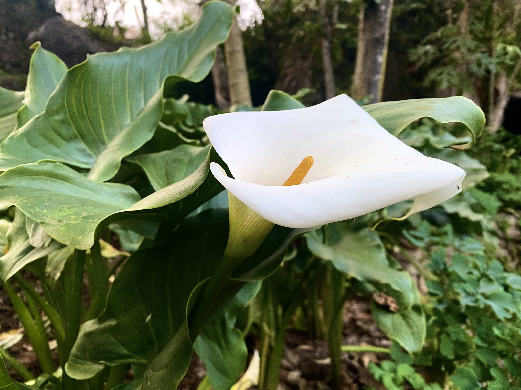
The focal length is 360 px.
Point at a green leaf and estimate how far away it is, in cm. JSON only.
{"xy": [151, 300], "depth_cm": 26.7}
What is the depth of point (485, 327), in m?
0.316
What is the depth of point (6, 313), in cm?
36.6
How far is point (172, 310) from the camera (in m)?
0.268
